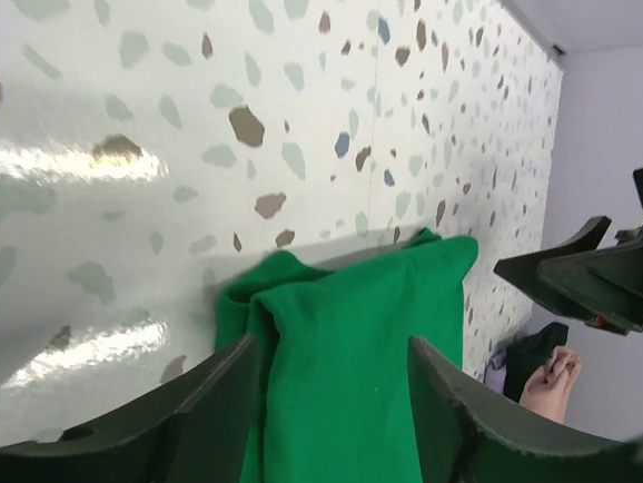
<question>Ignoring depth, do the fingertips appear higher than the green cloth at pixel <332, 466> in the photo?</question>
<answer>yes</answer>
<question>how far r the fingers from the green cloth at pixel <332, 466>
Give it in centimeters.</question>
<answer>roughly 13.0 centimeters</answer>
